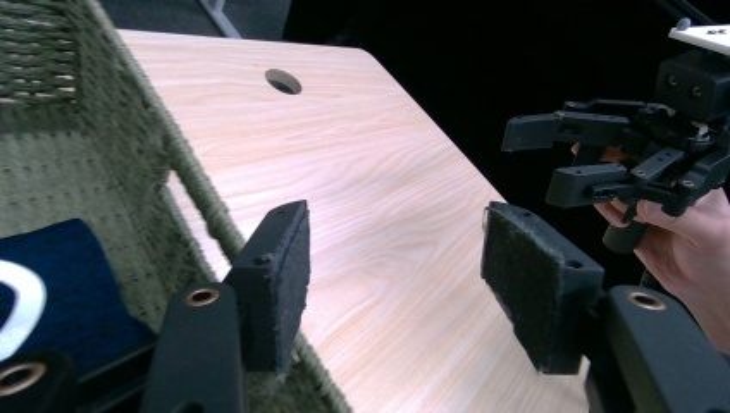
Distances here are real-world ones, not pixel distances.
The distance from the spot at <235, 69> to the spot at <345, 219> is 9.1in.
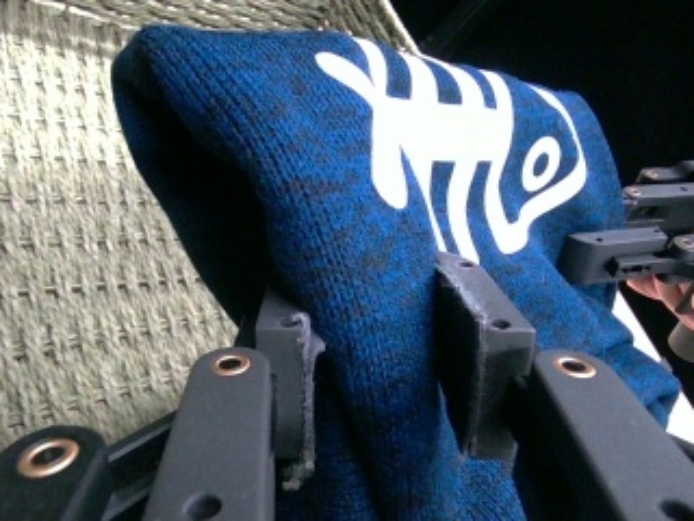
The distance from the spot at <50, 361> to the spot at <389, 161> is 7.1in.
